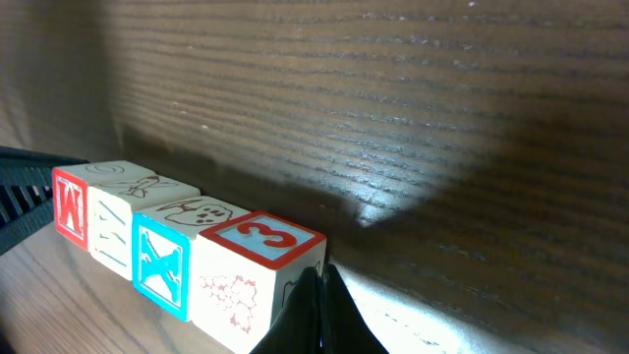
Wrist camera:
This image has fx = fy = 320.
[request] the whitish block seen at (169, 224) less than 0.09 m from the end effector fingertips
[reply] Yep.
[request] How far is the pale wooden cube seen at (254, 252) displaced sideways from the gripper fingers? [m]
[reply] Roughly 0.016 m to the left.
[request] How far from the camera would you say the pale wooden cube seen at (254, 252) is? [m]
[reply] I'd say 0.088 m.
